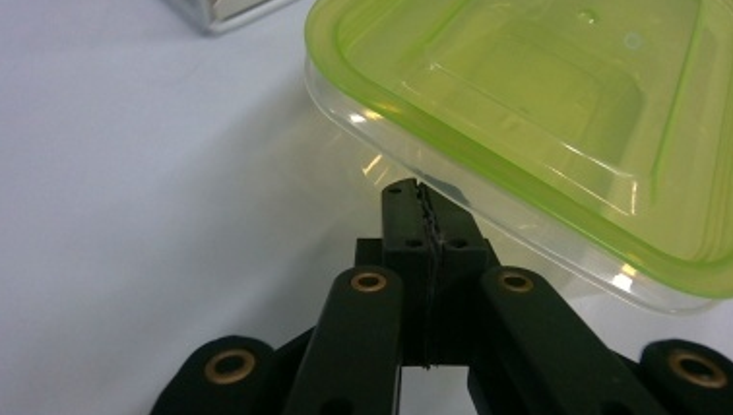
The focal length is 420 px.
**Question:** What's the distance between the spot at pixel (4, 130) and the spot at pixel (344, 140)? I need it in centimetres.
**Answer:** 10.6cm

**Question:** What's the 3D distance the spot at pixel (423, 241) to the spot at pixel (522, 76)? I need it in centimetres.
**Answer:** 12.6cm

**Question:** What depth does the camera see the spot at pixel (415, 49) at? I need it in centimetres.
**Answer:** 17.0cm

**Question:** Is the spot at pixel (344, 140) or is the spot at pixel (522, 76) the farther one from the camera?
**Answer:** the spot at pixel (522, 76)

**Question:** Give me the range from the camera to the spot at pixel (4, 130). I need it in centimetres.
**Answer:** 13.3cm

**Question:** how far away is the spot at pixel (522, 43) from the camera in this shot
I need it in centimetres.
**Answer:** 18.4cm

